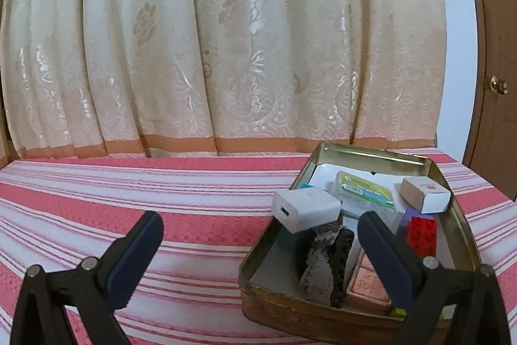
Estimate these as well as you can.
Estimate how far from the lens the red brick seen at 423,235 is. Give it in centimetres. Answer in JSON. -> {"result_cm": 17.0}
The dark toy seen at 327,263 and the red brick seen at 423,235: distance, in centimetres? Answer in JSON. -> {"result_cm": 10.4}
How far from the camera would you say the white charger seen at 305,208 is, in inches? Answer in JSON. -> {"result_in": 6.8}
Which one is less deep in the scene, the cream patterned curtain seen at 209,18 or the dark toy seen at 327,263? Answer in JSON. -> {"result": "dark toy"}
